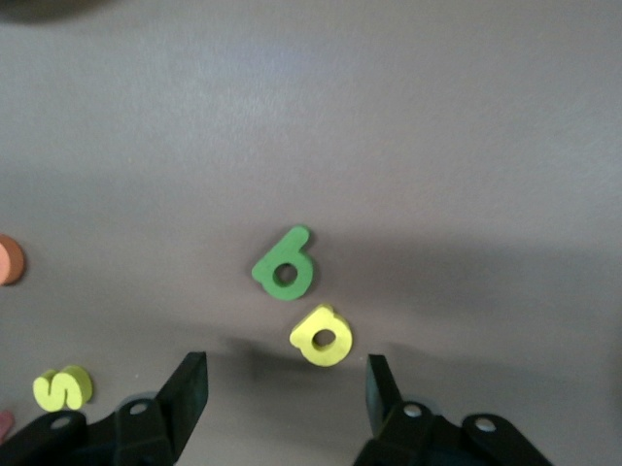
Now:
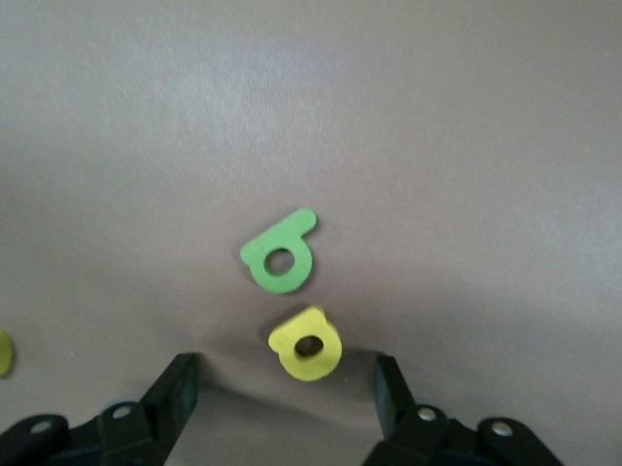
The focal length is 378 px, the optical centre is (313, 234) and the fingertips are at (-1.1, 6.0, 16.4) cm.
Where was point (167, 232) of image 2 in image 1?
[189, 265]
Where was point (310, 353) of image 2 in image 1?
[326, 343]
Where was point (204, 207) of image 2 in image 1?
[214, 239]
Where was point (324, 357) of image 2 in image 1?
[338, 345]
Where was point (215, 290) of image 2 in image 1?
[238, 306]
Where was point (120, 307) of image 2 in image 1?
[166, 332]
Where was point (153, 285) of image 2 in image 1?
[187, 311]
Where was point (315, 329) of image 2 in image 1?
[326, 324]
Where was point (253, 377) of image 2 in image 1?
[283, 369]
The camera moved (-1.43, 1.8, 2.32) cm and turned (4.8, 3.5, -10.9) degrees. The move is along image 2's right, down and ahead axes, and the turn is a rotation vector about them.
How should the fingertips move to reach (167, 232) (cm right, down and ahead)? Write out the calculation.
In image 1: (189, 265)
Lens distortion: small
Corrected for the turn = (189, 265) rotated by (-4.8, -3.5, 10.9) degrees = (155, 271)
Shift in y = 271 - 232 = 39 px
Pixels from centre = 271 - 234 = 37 px
Depth = (focal length × move down - pixels from centre × move ahead) / shift = (378 × 1.8 - 37 × 2.32) / 39 = (680.4 - 85.84) / 39 = 594.56 / 39 = 15.2 cm
Right of the camera = (x - centre x) × depth / focal length = (167 - 313) × 15.2 / 378 = -5.9 cm
Down from the camera = (y - centre y) × depth / focal length = (232 - 234) × 15.2 / 378 = -0.1 cm
From the fingertips = (right, down, depth) - fingertips = (-5.9, -0.1, 15.2) - (-1.1, 6.0, 16.4) = (-4.8, -6.1, -1.2) cm
Between the fingers? no
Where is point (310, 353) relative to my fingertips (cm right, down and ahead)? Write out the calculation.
In image 1: (326, 343)
Lens distortion: small
Corrected for the turn = (326, 343) rotated by (-4.8, -3.5, 10.9) degrees = (279, 377)
Shift in x = 279 - 310 = -31 px
Pixels from centre = 279 - 313 = -34 px
Depth = (focal length × move right - pixels from centre × move ahead) / shift = (378 × (-1.43) - (-34) × 2.32) / (-31) = (-540.54 - (-78.88)) / (-31) = -461.66 / (-31) = 14.9 cm
Right of the camera = (x - centre x) × depth / focal length = (310 - 313) × 14.9 / 378 = -0.1 cm
Down from the camera = (y - centre y) × depth / focal length = (353 - 234) × 14.9 / 378 = 4.7 cm
From the fingertips = (right, down, depth) - fingertips = (-0.1, 4.7, 14.9) - (-1.1, 6.0, 16.4) = (1.0, -1.3, -1.5) cm
Between the fingers? maybe
